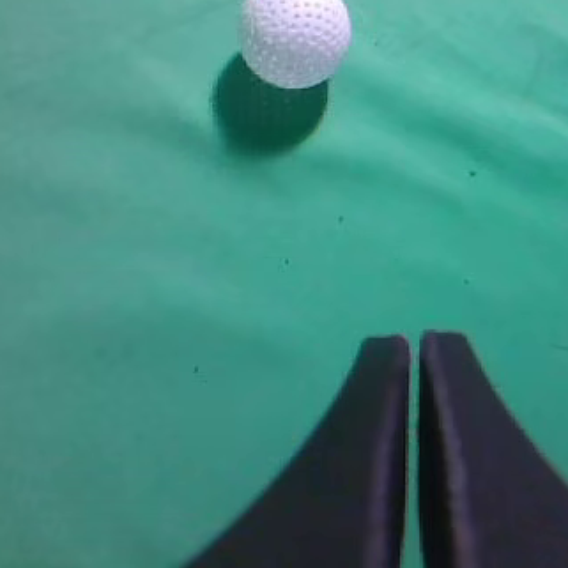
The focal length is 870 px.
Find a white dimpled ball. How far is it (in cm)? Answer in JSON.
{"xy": [292, 16], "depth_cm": 29.0}
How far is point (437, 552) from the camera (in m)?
0.090
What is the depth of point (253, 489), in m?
0.269
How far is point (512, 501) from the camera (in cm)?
7.8
